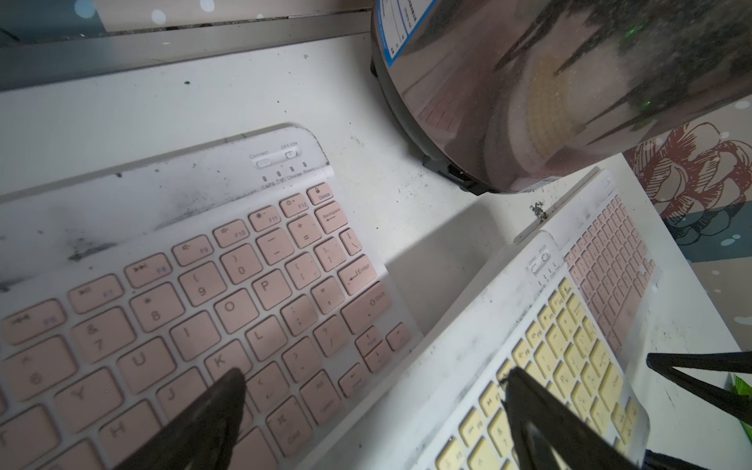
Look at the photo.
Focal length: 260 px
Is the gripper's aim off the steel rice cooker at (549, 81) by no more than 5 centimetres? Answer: no
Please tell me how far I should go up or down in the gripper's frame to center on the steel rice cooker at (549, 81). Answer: up: 9.1 centimetres
